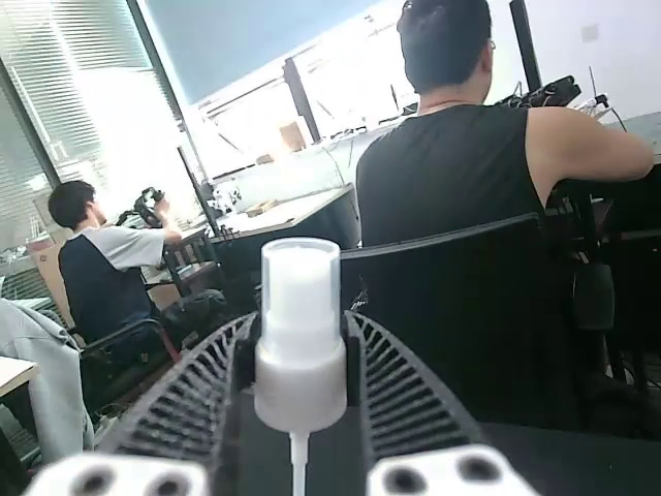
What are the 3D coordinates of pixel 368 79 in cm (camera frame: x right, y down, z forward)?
(21.9, -82.0, 234.5)

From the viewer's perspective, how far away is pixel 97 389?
173.9 centimetres

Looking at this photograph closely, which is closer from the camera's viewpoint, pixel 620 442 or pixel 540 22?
pixel 620 442

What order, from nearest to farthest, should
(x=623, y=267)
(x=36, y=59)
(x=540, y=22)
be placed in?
(x=623, y=267) → (x=540, y=22) → (x=36, y=59)

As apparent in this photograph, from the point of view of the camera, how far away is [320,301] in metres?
0.117

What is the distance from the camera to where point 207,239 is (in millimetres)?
2265

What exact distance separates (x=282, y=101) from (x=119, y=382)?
1.696m

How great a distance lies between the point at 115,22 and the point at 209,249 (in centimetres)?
172.1

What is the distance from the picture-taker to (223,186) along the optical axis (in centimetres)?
301.6

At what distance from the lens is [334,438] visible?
1.906 feet

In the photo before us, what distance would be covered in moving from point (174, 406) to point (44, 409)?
5.355 ft

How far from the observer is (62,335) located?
150.4 cm

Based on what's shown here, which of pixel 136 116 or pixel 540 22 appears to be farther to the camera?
pixel 136 116

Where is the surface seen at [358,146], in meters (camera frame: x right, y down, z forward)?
(0.181, -0.508, 2.453)

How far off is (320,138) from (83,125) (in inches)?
55.33

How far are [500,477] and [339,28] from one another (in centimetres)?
248.5

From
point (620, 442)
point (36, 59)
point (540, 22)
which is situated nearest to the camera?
point (620, 442)

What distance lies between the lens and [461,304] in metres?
0.700

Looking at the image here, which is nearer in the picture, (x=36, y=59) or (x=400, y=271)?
(x=400, y=271)

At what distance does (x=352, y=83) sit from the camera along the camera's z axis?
240.0cm

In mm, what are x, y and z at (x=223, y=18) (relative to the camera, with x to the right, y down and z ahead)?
(-570, -1271, 2658)

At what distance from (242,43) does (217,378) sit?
9.350ft

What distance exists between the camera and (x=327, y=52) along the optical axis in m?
2.400
